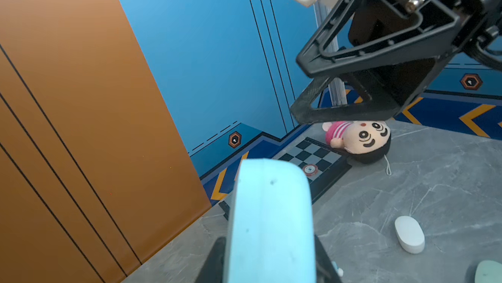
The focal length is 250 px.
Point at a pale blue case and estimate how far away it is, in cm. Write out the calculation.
Position in the image: (269, 269)
Edges: (226, 247), (314, 247)
Size in the image = 314 - 226 = 88 px
True size ≈ 2.5 cm
Distance from the camera = focal length × true size / size in the image = 250 × 2.5 / 88 = 7.1 cm
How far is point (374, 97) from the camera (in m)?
0.196
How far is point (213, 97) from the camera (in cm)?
68.4
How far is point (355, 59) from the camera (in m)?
0.137
